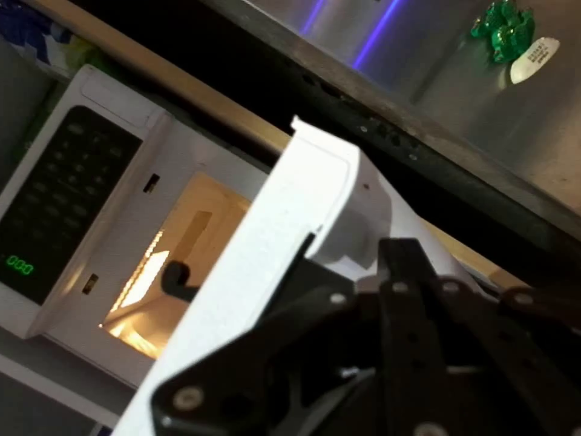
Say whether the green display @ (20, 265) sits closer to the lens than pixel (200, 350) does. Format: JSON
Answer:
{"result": false}
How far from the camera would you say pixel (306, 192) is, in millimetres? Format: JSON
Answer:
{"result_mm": 163}
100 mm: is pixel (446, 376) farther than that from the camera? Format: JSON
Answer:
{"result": false}
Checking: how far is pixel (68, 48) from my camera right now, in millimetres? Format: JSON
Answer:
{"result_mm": 495}
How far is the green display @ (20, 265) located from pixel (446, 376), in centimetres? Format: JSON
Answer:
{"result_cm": 48.9}
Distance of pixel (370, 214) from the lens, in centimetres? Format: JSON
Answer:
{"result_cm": 16.6}
